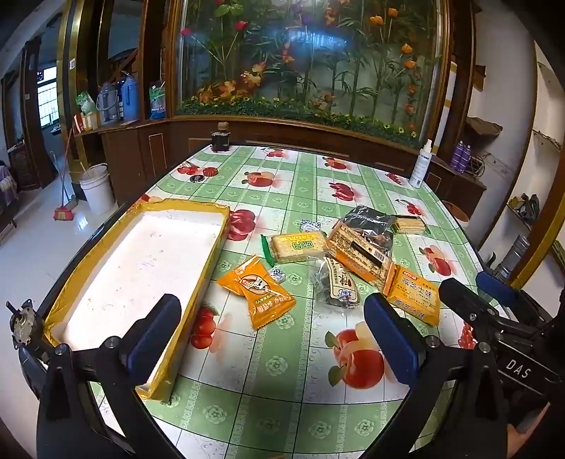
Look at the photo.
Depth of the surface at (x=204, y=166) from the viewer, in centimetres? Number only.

56.4

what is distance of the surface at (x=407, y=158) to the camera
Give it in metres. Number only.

1.207

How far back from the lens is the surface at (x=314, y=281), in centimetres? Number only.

29.6

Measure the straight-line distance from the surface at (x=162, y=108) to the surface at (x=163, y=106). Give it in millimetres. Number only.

16

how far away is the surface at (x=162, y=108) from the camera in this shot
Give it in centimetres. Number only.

120.9

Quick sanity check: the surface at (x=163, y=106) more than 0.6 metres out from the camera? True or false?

True.

